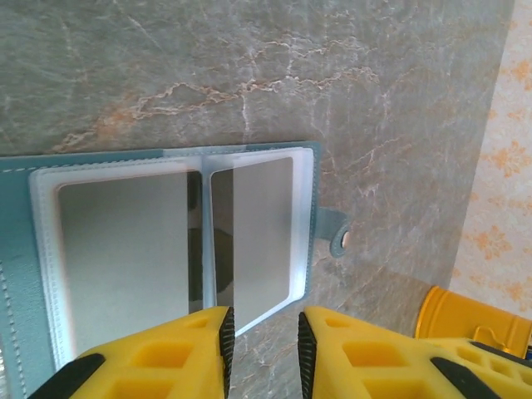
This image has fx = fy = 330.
how far in front of the tool tip is the card holder @ 120,243, along the approach
Roughly is fine. Answer: 28 millimeters.
Does the card holder @ 120,243 lie left or right of the jaws? Answer: Left.
Please tell me how far I should go up or down in the end effector's frame to center on the card holder @ 120,243. Roughly is fine. Answer: Up 8 millimeters.
